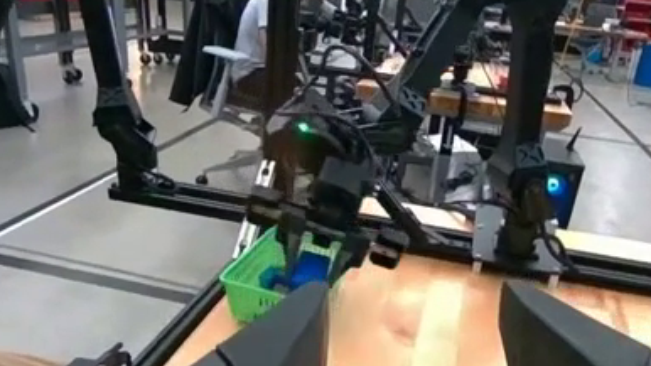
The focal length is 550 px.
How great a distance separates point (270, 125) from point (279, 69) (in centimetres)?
12.9

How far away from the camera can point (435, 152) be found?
3.290 meters

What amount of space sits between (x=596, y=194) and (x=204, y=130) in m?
2.718

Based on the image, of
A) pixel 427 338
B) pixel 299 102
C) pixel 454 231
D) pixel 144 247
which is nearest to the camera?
pixel 427 338

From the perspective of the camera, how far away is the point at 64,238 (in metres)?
2.514

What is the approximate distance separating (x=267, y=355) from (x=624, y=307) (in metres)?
0.742

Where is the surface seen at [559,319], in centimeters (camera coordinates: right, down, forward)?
(3.6, 2.1, 8.1)

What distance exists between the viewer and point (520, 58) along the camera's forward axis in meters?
0.669

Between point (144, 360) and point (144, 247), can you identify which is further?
point (144, 247)

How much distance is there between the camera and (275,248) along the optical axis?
2.323 ft

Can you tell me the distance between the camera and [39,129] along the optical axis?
3924 millimetres

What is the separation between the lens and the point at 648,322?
0.651 meters

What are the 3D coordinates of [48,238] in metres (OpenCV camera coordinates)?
(-1.217, 0.249, 2.505)

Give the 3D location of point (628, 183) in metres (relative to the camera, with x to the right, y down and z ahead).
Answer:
(1.989, -0.002, 3.443)

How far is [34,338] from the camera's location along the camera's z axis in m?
1.868

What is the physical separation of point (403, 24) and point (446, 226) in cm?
238.7

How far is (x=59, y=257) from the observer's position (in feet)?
7.773

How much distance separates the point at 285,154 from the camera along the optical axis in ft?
2.140

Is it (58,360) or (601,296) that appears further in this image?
(58,360)

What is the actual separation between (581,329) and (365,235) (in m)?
0.541

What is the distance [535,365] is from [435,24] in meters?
0.608

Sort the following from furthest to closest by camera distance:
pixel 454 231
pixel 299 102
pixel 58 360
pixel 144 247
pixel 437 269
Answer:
pixel 144 247 > pixel 58 360 > pixel 454 231 > pixel 437 269 > pixel 299 102

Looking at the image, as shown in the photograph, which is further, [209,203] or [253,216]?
[209,203]
